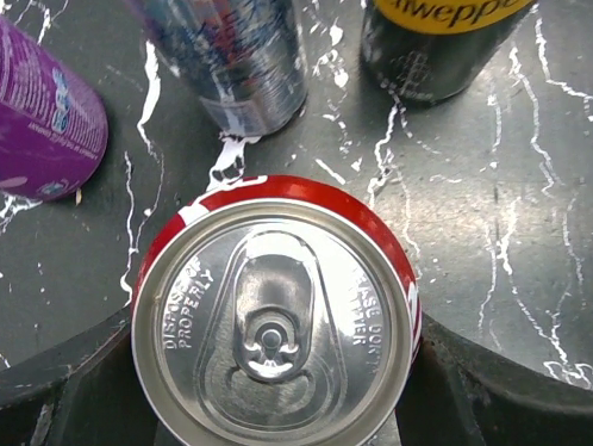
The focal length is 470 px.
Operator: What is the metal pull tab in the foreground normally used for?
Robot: It is normally used to open the container to which it is attached.
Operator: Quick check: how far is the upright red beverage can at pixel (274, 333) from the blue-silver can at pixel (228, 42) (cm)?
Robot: About 8.6 centimeters
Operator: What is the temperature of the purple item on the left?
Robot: The photo cannot show that.
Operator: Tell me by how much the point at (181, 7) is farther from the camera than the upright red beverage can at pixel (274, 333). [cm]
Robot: About 2.3 centimeters
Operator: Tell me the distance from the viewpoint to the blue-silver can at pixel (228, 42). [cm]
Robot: About 13.6 centimeters
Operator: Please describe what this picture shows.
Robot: A red beverage can with a silver top is positioned between two black gripper fingers, with purple, blue and dark cans nearby on a black surface with white veins.
